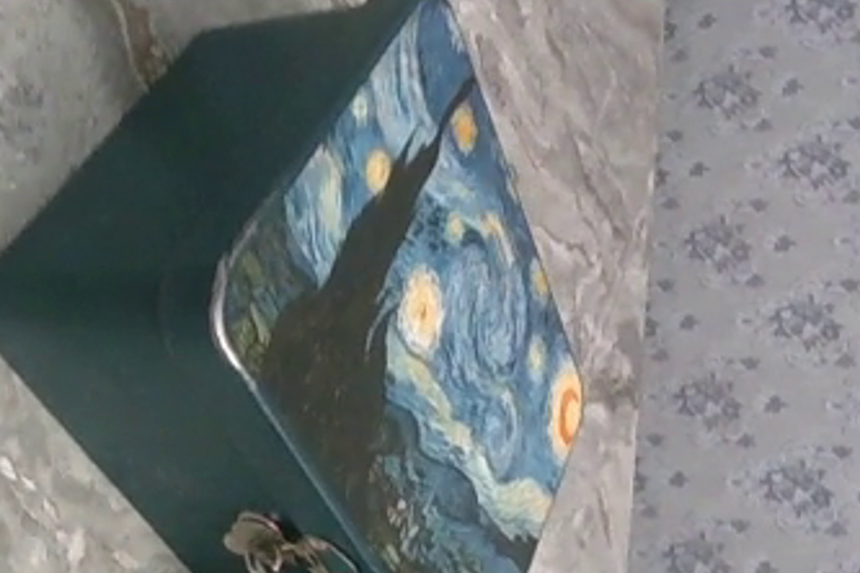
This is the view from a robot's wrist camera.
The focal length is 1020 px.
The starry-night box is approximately 18.3 centimetres in width.
